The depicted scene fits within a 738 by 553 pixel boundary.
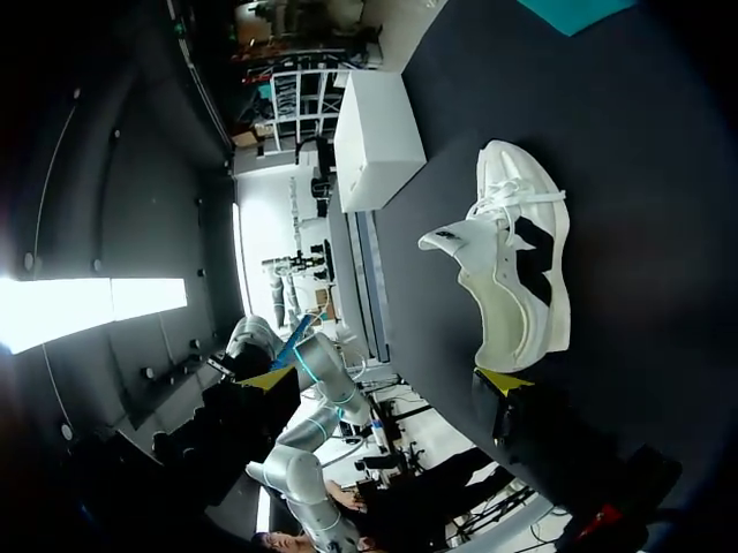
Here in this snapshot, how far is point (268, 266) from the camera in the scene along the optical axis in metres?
1.581

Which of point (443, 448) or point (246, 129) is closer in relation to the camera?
point (443, 448)

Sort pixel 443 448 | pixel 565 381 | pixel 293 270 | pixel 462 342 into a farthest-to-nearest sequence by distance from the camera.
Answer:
1. pixel 443 448
2. pixel 293 270
3. pixel 462 342
4. pixel 565 381

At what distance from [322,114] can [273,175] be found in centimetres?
167.4

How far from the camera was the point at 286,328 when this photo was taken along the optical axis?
1.474 m

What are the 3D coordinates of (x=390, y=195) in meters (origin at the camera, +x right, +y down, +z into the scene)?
(0.012, -0.267, 0.697)

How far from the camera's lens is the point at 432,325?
0.619 metres

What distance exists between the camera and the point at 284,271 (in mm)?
1640

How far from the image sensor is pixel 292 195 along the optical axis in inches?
147.69

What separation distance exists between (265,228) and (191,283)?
1.831m

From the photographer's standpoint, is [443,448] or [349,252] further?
[443,448]

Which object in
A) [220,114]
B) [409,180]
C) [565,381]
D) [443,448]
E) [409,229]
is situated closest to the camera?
[565,381]

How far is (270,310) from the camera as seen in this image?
4.445m

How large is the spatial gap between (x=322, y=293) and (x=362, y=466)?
3215 mm

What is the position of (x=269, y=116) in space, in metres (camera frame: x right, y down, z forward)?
(-1.867, -2.664, 2.852)

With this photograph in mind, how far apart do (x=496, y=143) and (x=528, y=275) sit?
167 millimetres

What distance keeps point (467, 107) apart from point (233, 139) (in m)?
5.005

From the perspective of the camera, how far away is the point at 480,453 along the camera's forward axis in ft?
3.818

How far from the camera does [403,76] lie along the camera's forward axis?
47.2 cm

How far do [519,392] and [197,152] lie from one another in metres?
5.192

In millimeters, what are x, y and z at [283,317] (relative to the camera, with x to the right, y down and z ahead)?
(-695, 227, 1518)

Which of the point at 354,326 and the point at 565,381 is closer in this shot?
the point at 565,381

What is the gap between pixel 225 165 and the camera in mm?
3784
